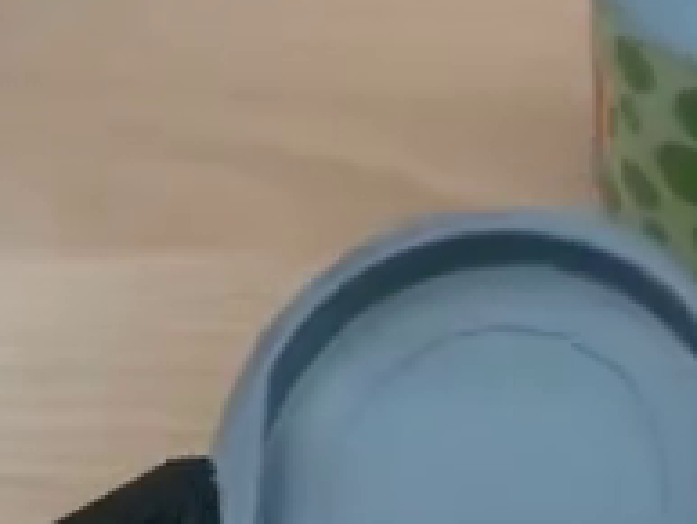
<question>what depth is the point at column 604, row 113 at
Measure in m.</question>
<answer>about 0.193m</answer>
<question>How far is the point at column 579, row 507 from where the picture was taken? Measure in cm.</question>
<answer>about 13.6cm</answer>
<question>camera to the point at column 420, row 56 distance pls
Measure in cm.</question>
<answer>about 24.5cm</answer>
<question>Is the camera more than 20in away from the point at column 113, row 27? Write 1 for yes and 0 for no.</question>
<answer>0</answer>
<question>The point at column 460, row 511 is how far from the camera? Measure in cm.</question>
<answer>about 13.9cm</answer>
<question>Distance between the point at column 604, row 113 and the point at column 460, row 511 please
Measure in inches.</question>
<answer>about 3.2in</answer>
